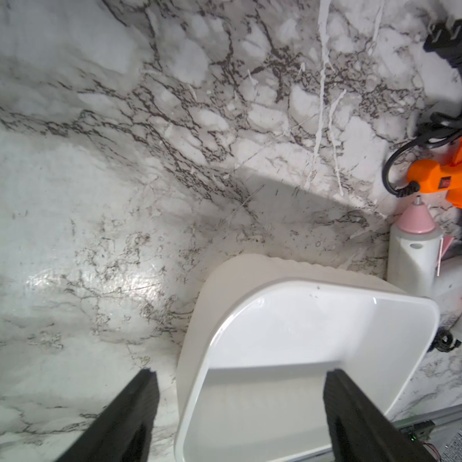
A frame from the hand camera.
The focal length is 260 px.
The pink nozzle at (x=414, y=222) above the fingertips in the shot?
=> yep
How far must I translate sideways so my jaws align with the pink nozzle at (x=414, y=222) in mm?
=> right by 167 mm
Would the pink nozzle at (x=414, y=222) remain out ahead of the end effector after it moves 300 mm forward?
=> nope
